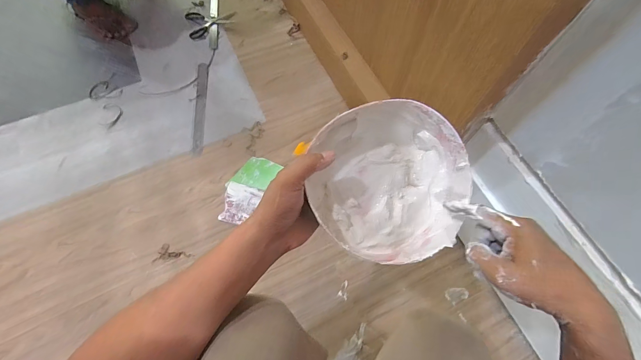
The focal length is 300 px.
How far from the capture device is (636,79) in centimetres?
31.9

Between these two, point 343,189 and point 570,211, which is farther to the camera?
point 570,211

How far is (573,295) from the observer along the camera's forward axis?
0.869ft

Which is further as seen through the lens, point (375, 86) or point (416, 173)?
point (375, 86)

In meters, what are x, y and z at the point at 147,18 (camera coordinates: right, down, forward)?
(-0.594, -0.553, 1.020)

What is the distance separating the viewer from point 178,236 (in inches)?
29.07

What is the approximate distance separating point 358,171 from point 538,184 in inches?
12.55

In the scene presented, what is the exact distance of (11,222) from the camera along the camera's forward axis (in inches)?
28.82

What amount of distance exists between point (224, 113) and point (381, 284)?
0.634 m

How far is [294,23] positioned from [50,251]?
94.6cm

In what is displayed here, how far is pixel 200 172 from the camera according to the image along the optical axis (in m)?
0.801

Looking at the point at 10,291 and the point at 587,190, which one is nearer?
the point at 587,190

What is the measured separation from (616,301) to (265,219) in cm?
52.7

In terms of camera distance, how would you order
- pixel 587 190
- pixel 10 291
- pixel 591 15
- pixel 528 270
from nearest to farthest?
1. pixel 528 270
2. pixel 591 15
3. pixel 587 190
4. pixel 10 291

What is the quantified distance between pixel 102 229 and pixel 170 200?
17.1 centimetres

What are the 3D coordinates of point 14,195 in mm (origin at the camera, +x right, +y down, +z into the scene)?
(-776, 39, 755)

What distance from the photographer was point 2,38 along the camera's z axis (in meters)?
0.962

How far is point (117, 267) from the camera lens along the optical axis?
2.288ft

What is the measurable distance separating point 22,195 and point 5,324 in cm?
30.3

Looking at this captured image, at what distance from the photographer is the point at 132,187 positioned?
0.784 meters

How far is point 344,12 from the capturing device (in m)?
0.796

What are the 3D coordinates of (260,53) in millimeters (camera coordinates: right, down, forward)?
(-195, -413, 971)

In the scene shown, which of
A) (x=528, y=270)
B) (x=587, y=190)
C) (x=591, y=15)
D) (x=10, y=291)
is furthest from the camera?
(x=10, y=291)
